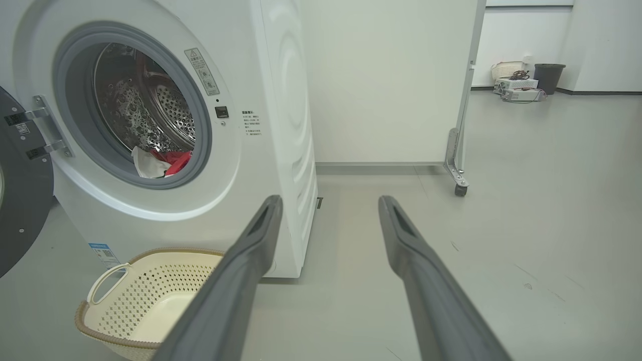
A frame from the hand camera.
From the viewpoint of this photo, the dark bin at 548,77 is 221.7 cm away.
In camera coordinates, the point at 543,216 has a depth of 86.5 cm.
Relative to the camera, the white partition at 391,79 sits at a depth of 92.4 cm.
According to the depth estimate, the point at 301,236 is 67.6 cm from the camera.
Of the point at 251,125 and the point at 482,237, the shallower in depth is the point at 251,125.
